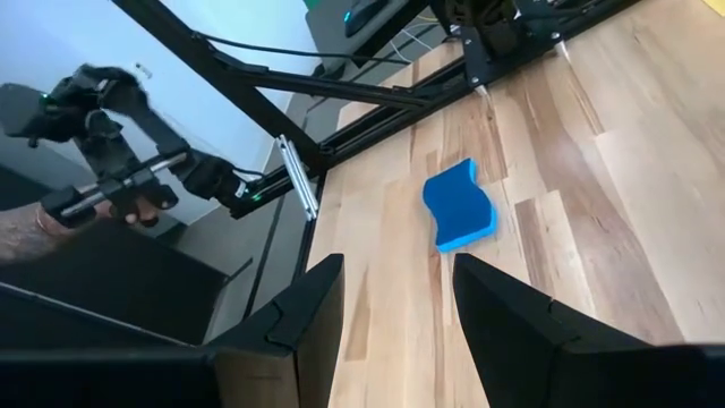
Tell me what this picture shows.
A black gripper points at a blue sponge on a wooden tabletop, with a black metal frame, a robotic arm and a person's hand off to the side.
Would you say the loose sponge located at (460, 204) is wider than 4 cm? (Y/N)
Y
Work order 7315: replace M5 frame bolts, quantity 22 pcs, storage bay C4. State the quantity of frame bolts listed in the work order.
22 pcs
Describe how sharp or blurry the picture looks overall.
The picture is slightly soft, with fine details a little blurred.
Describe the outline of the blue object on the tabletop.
It is roughly a rounded rectangle with wavy, curved-in sides.
